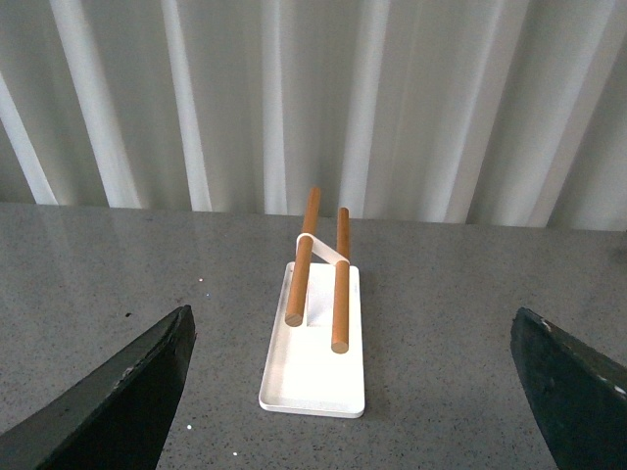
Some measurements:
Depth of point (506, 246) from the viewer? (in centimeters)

The camera is 68.0 cm from point (506, 246).

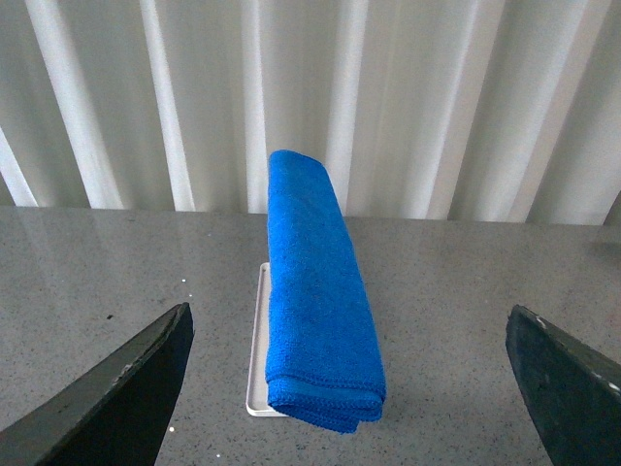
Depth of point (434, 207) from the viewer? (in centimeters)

The camera is 72.9 cm from point (434, 207).

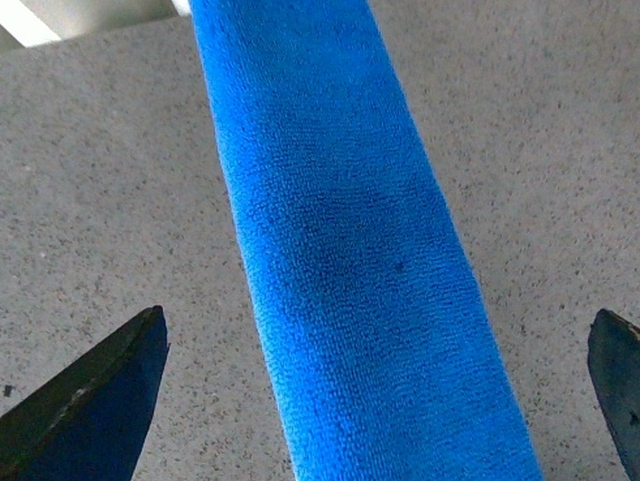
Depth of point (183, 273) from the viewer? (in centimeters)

The camera is 36.3 cm from point (183, 273).

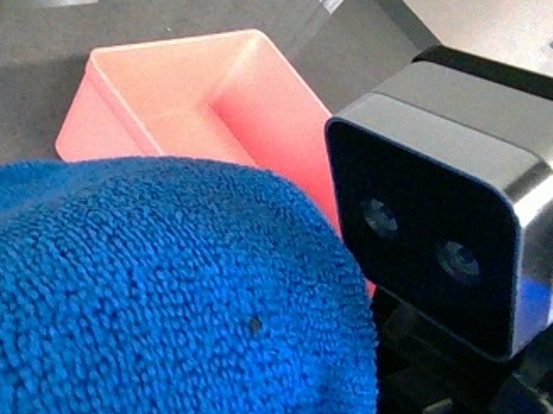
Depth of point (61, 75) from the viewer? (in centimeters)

The camera is 63.7 cm from point (61, 75).

